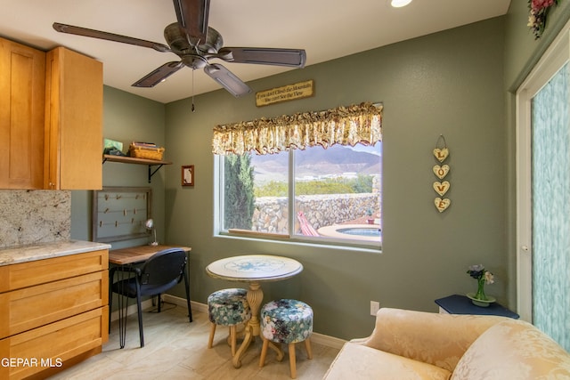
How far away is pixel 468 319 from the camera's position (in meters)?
1.37

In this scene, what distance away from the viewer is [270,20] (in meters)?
1.90

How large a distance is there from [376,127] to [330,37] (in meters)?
0.78

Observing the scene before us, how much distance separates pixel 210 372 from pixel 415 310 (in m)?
1.62

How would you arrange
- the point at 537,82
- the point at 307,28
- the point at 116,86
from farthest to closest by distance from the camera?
the point at 116,86 > the point at 307,28 > the point at 537,82

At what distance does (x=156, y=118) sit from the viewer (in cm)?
354

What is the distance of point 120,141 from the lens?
124 inches

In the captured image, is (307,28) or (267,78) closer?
(307,28)

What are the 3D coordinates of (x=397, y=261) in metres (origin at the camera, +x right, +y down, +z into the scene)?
(0.89, 0.56, 2.19)

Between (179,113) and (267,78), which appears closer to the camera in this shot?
(267,78)

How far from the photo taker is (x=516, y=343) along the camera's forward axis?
3.23 feet

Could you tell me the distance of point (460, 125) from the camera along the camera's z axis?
1984 millimetres

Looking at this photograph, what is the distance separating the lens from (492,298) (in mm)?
1801

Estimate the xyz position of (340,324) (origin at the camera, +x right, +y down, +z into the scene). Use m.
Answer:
(0.48, 1.17, 2.41)

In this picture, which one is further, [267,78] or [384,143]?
[267,78]

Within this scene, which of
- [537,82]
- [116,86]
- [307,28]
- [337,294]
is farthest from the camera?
[116,86]

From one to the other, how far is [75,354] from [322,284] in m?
2.02

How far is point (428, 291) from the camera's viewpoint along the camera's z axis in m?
2.08

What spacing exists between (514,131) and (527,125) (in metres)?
0.08

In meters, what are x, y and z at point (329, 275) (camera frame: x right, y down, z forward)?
(0.39, 0.76, 2.46)

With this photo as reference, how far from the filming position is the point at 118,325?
286 cm

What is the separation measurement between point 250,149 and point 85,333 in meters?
2.10

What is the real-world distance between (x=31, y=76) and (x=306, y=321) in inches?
114
